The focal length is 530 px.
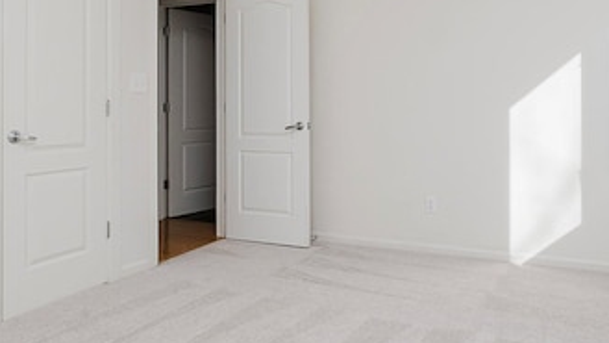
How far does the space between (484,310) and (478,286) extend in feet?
1.29

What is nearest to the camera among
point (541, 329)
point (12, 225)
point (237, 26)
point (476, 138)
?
point (541, 329)

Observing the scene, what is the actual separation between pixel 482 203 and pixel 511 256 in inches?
16.8

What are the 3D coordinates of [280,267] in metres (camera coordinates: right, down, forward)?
(-0.14, 0.65, 3.82)

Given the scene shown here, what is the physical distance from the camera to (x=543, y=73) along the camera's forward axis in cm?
347

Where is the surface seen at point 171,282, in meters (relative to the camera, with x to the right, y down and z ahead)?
(-0.81, 0.68, 3.57)

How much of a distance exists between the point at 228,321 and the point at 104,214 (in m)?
1.21

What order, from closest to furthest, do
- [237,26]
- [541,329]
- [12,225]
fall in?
[541,329] < [12,225] < [237,26]

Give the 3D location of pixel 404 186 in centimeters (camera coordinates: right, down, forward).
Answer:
(80, 11, 411)

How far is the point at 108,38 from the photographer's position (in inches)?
137

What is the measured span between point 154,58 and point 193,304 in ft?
5.70

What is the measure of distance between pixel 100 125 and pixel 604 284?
3318 millimetres

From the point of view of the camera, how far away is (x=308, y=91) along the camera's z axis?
167 inches

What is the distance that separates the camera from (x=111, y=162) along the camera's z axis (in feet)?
11.8

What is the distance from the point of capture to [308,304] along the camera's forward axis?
3091 mm

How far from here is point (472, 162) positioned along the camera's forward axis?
3803 mm

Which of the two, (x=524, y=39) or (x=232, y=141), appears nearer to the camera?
(x=524, y=39)

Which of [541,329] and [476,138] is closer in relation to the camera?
[541,329]

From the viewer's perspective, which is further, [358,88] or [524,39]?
[358,88]

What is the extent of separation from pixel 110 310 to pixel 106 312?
1.0 inches

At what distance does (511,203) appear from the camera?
3688mm

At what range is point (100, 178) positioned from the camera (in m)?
3.53

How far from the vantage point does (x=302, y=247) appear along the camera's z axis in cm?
433
